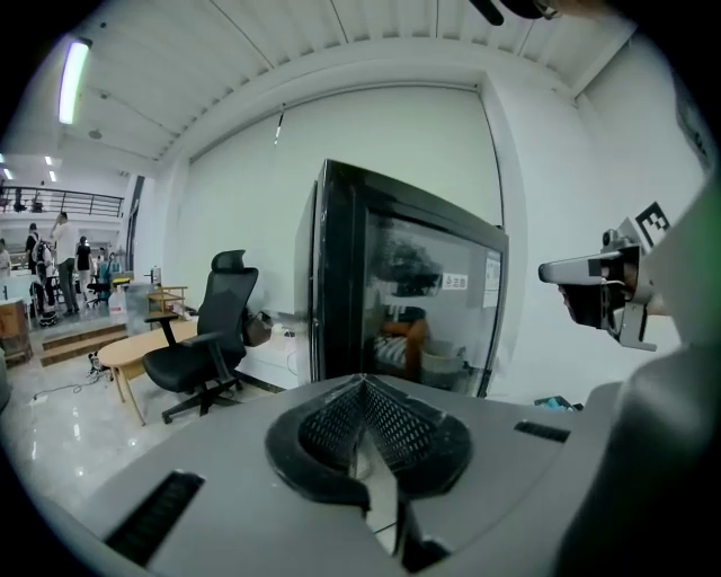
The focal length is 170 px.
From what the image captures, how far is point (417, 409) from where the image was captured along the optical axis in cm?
7.2

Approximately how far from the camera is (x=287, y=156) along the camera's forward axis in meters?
1.134

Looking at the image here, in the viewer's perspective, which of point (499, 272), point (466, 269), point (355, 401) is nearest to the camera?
point (355, 401)

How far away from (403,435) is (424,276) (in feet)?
0.501

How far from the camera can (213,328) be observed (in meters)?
0.951

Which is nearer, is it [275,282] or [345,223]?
[345,223]

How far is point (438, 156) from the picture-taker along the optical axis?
2.969ft

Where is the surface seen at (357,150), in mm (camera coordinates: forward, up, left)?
(1014, 997, 15)

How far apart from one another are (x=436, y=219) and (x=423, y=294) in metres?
0.091

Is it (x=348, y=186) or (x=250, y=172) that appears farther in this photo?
(x=250, y=172)

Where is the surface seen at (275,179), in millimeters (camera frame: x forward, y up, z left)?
(1179, 914, 695)

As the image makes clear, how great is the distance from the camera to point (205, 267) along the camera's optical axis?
1455 mm

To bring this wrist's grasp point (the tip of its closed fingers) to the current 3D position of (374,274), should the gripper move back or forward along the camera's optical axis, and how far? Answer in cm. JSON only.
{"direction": "forward", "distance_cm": 4.5}

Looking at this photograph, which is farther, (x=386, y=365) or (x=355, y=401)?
(x=386, y=365)

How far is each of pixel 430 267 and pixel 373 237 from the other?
0.273ft

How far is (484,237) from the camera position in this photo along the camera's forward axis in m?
0.236

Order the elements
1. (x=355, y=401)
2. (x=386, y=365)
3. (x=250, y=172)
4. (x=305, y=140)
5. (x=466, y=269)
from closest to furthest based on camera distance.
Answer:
1. (x=355, y=401)
2. (x=386, y=365)
3. (x=466, y=269)
4. (x=305, y=140)
5. (x=250, y=172)

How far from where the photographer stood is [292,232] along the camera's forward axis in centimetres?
118.8

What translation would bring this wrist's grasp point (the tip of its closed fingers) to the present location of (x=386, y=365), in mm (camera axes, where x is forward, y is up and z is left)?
(43, -18, -18)

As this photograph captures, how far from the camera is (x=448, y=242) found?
19.8 cm

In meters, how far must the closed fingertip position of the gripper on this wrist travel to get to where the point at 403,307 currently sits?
0.083

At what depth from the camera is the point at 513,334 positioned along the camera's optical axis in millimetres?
770

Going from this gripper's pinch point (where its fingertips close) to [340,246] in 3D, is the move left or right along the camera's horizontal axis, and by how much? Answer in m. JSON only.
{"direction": "left", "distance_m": 0.024}

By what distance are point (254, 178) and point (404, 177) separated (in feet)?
4.258

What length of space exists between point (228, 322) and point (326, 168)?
121.4 cm

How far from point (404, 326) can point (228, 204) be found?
196.6 centimetres

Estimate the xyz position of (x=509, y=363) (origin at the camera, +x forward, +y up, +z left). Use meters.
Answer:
(0.753, -0.424, -0.867)
